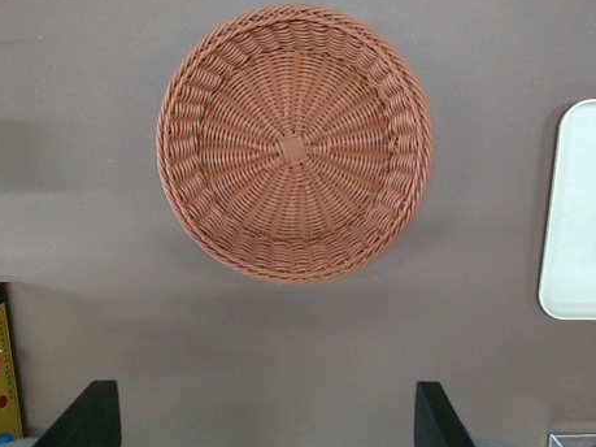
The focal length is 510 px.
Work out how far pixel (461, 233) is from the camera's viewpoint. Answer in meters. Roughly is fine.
~0.60 m.
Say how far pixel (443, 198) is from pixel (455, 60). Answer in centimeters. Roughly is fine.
~16 cm.
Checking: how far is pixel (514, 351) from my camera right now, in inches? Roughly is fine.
~25 in.
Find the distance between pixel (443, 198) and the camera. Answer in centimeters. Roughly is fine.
~60 cm.
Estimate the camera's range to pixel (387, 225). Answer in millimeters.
~554 mm.
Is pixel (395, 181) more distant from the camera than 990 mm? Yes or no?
No.
